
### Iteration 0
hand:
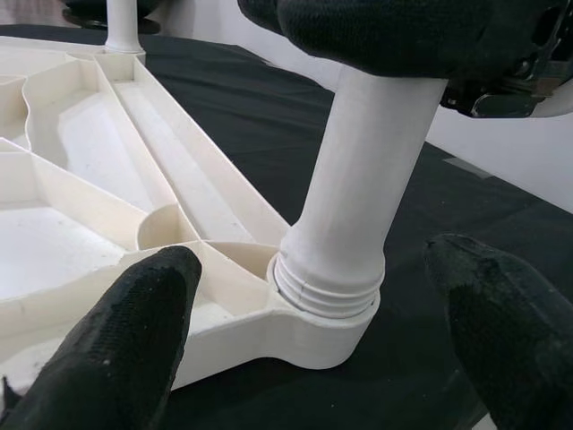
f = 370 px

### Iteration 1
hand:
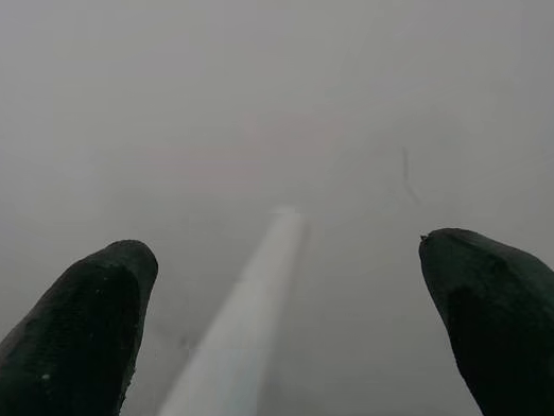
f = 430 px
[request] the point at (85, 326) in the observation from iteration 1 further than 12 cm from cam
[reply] no
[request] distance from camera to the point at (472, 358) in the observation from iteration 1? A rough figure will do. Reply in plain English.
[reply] Around 8 cm.
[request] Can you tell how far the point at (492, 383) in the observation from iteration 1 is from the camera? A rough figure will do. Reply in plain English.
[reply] The depth is 8 cm.
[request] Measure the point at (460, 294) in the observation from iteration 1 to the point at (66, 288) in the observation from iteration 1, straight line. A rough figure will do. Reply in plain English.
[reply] 7 cm or so.
